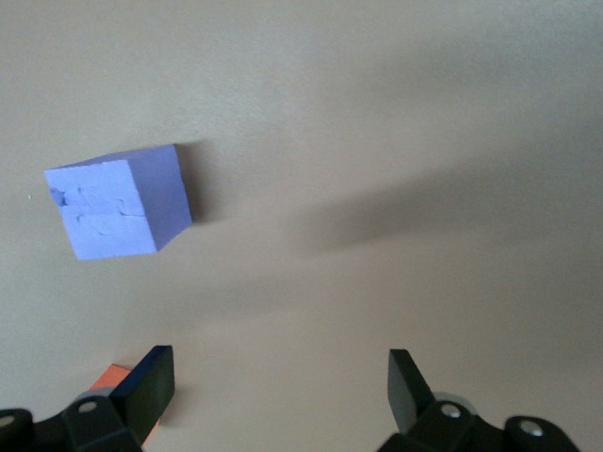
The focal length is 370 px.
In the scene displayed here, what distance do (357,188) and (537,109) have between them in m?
0.124

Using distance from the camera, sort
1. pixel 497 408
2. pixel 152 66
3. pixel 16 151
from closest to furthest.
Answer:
pixel 152 66 → pixel 16 151 → pixel 497 408

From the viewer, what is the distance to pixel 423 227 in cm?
26.6

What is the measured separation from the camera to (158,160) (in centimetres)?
24.7

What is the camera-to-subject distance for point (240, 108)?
25.3 centimetres

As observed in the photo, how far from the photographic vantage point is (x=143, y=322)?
1.076ft

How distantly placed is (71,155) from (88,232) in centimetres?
8.5

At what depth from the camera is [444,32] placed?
22.3 cm

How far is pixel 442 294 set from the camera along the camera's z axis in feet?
0.927

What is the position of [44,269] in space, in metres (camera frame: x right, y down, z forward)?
(-0.231, 0.035, 0.321)

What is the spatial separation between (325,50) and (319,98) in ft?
0.097

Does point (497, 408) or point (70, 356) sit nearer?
point (497, 408)

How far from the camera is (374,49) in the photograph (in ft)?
0.757

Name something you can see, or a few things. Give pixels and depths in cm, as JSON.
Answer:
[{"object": "purple block", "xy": [118, 203], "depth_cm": 22.6}]

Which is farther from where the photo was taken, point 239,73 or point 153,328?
point 153,328

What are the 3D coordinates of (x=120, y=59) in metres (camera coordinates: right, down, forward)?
(-0.128, -0.118, 0.252)

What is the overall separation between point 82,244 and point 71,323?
146 millimetres

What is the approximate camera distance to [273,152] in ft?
0.856
